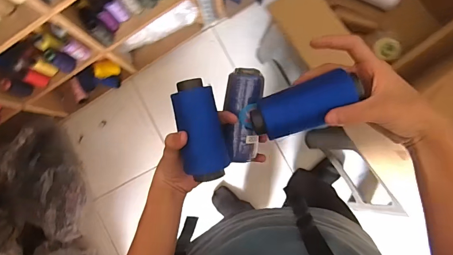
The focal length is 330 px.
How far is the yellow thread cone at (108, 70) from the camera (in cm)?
132.7
